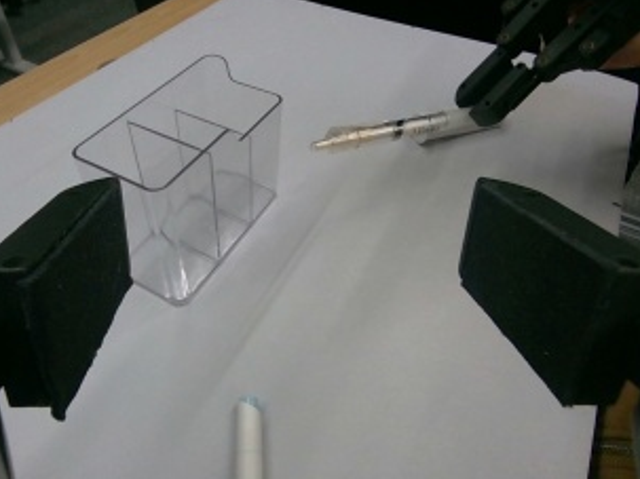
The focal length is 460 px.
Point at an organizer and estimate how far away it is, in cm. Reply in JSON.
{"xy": [222, 167], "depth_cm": 26.4}
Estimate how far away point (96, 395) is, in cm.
25.1
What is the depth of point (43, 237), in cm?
7.8
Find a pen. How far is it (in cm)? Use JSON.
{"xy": [250, 429], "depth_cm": 22.8}
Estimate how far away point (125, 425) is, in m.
0.240
